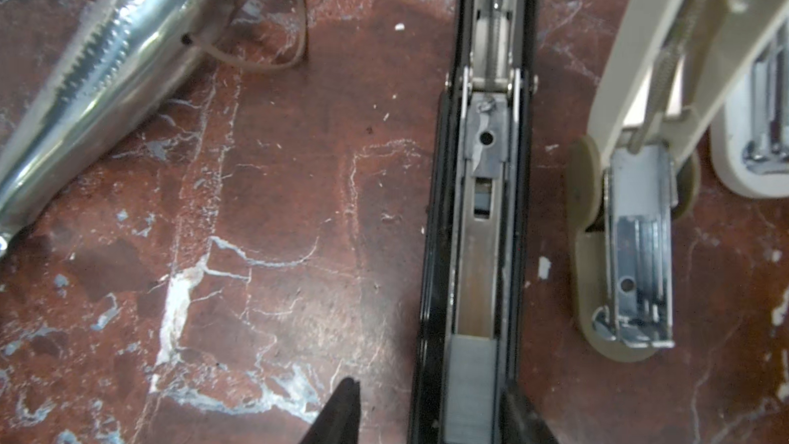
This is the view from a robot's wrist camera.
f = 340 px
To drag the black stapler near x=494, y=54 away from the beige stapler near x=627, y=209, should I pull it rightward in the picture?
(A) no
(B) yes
A
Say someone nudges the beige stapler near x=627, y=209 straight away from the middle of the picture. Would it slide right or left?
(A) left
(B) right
B
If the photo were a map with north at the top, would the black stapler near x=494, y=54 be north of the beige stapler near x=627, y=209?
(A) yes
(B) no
A
